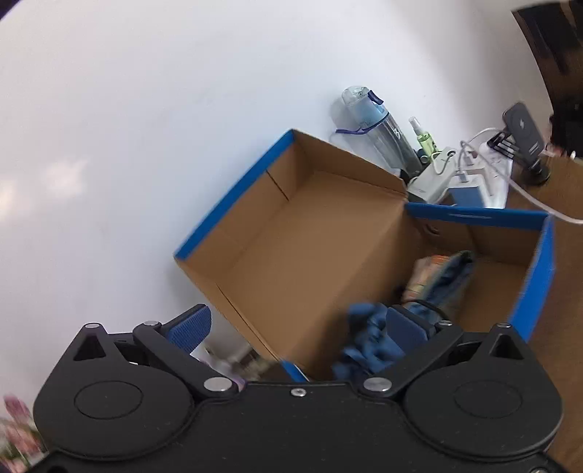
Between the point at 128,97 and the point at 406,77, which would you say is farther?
the point at 406,77

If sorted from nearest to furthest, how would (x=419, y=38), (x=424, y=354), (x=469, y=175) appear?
(x=424, y=354)
(x=469, y=175)
(x=419, y=38)

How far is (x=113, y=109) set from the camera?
36.9cm

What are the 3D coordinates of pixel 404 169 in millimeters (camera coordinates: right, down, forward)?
(231, -151, 544)

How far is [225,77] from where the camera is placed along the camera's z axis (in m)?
0.425

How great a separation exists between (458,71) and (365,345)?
808mm

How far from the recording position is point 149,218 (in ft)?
1.458

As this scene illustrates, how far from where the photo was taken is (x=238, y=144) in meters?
0.466

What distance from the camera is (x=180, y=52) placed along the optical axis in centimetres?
38.2

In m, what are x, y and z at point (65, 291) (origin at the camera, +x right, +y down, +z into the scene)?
(-0.481, 0.109, 0.406)

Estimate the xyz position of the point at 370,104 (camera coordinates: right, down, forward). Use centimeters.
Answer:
(14.0, -25.7, 46.1)

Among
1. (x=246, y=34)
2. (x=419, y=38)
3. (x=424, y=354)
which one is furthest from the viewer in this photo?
(x=419, y=38)

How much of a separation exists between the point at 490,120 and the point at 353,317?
2.762 feet

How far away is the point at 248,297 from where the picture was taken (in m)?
0.396

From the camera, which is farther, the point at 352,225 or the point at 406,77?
the point at 406,77

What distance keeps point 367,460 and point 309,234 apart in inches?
14.98

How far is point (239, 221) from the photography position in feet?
1.491

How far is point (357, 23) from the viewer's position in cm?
46.9

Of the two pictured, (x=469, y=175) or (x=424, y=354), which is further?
(x=469, y=175)

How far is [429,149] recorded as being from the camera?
50.6cm

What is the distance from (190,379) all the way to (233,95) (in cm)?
49.1

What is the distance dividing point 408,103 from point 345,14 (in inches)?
10.36

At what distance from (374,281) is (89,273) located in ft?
1.701
